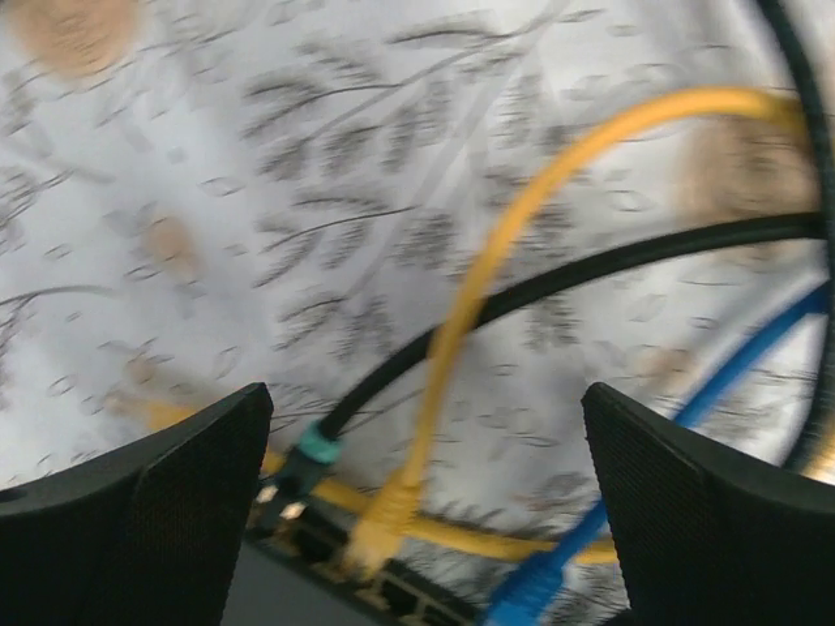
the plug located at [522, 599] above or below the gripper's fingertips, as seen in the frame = below
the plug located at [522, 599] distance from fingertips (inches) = 3
